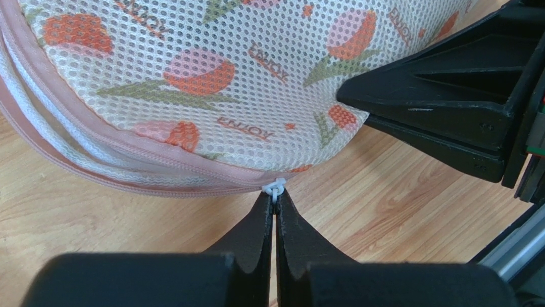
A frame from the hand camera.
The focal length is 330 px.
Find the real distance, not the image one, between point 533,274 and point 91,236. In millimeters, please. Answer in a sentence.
Point 533,274 and point 91,236 sit about 304 millimeters from each other.
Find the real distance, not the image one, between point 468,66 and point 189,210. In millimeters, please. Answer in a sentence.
Point 468,66 and point 189,210 sit about 157 millimeters from each other.
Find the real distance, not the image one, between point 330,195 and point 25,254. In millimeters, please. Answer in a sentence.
Point 330,195 and point 25,254 sit about 167 millimeters from each other.
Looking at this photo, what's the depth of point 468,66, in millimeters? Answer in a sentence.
Point 468,66 appears at a camera distance of 145 millimeters.
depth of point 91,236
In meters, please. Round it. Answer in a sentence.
Looking through the camera, point 91,236 is about 0.17 meters away.
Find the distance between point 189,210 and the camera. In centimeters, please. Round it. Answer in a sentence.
In camera coordinates, point 189,210 has a depth of 18 centimeters.
